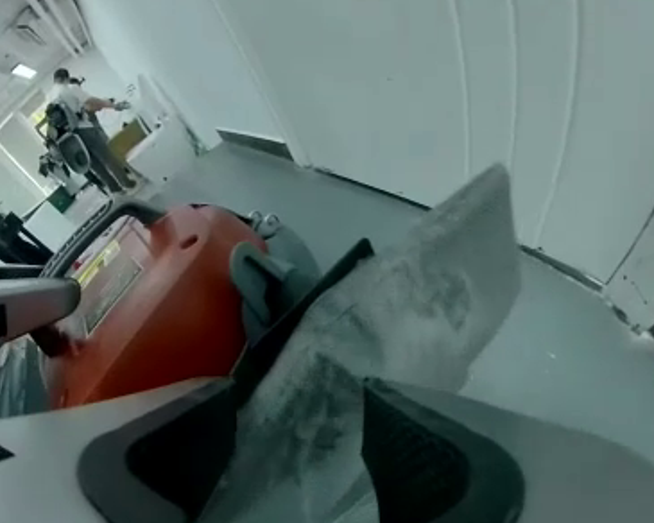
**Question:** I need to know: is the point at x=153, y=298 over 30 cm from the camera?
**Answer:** no

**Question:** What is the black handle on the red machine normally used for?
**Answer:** Carrying or moving the machine

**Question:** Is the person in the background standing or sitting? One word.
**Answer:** Standing

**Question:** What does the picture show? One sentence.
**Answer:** A gripper holds a dusty grey cloth-like item beside a red machine with a black handle, with a person standing in the background of a white room.

